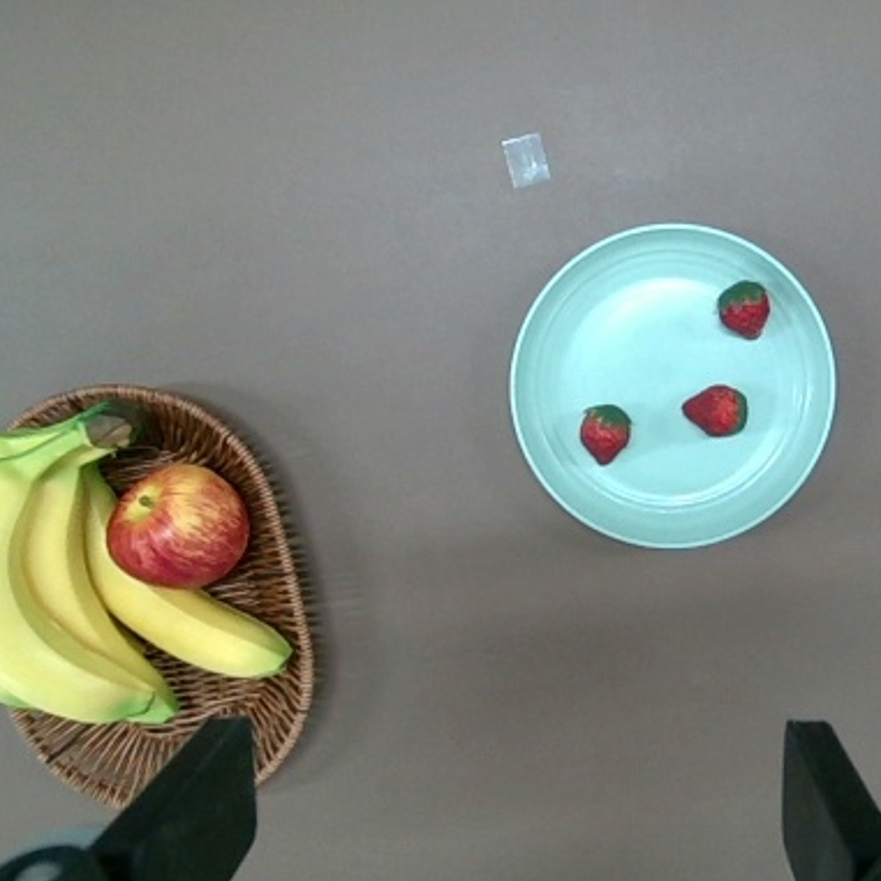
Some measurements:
(1) Tell me how wide the plate seen at (625, 331) is. (in metres)
Solution: Just about 0.20 m.
(2) The brown wicker basket seen at (105, 761) to the plate seen at (625, 331), how far (metres)?
Solution: Roughly 0.44 m in a straight line.
(3) Need depth of the brown wicker basket from the camera. (in metres)
Solution: I'd say 0.58 m.
